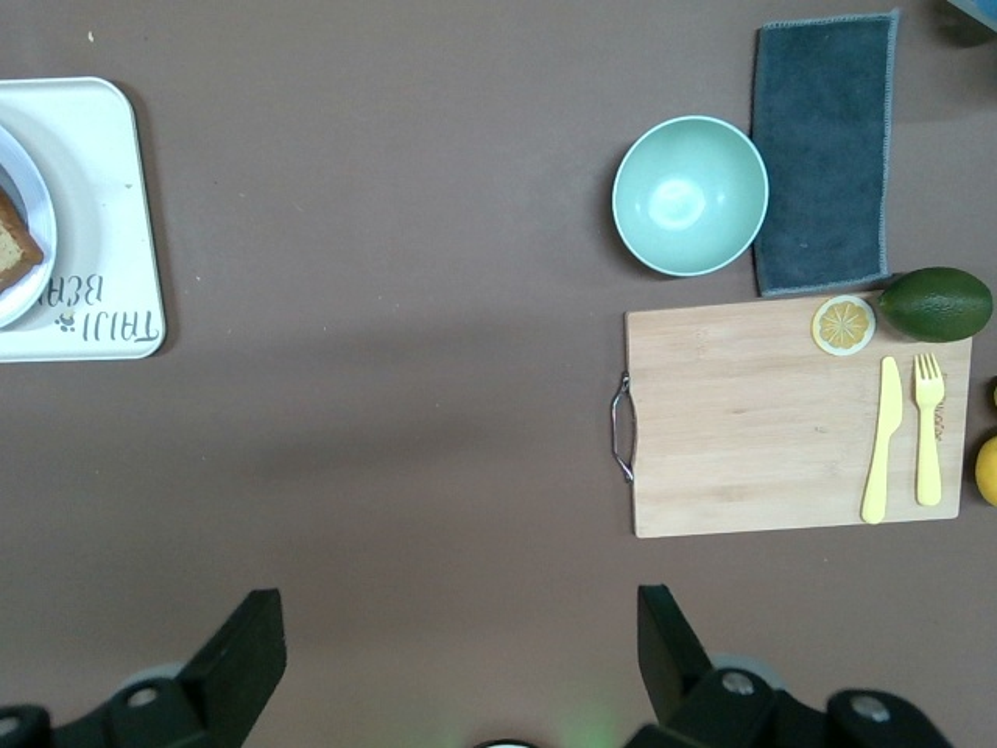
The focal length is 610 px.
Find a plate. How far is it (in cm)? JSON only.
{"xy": [36, 198], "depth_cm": 58.3}
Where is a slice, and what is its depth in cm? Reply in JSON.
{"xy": [843, 326], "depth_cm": 57.1}
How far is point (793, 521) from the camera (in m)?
0.616
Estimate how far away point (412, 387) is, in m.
0.610
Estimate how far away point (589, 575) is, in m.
0.643
